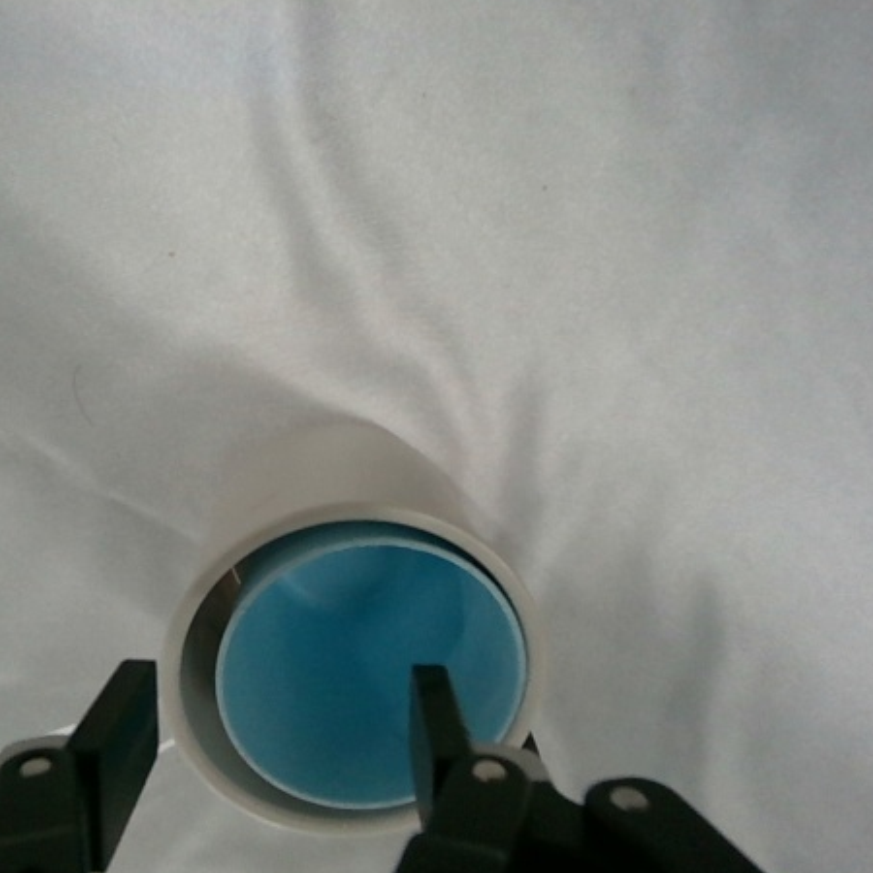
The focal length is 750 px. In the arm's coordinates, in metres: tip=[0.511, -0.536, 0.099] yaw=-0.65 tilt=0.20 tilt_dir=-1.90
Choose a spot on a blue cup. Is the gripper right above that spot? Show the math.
Blue cup: pixel (348, 604)
Going straight down, the gripper lands at: (281, 536)
Error right in the image ≈ 0.022 m
Error up in the image ≈ -0.019 m
Image right, in the arm's axes = (cos(yaw), sin(yaw)) = (cos(-0.65), sin(-0.65)) = (0.796, -0.605)
Image up, in the arm's axes = (-sin(yaw), cos(yaw)) = (0.605, 0.796)
Move = error right × image right + error up × image up = 0.022 × (0.796, -0.605) + (-0.019) × (0.605, 0.796) = (0.006, -0.028) m
Goal = tip + move = (0.511, -0.536) + (0.006, -0.028) = (0.517, -0.564) m
Length of the move = √(0.006² + (-0.028)²) = 0.029 m
Lined up (within 0.02 m)? 0.029 ≥ 0.02, so no
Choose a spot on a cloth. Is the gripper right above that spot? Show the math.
Cloth: pixel (59, 233)
Going straight down, the gripper lands at: (281, 536)
Error right in the image ≈ -0.064 m
Error up in the image ≈ 0.103 m
Image right, in the arm's axes = (cos(yaw), sin(yaw)) = (cos(-0.65), sin(-0.65)) = (0.796, -0.605)
Image up, in the arm's axes = (-sin(yaw), cos(yaw)) = (0.605, 0.796)
Move = error right × image right + error up × image up = -0.064 × (0.796, -0.605) + 0.103 × (0.605, 0.796) = (0.011, 0.121) m
Goal = tip + move = (0.511, -0.536) + (0.011, 0.121) = (0.522, -0.415) m
Length of the move = √(0.011² + 0.121²) = 0.121 m
Lined up (within 0.02 m)? 0.121 ≥ 0.02, so no
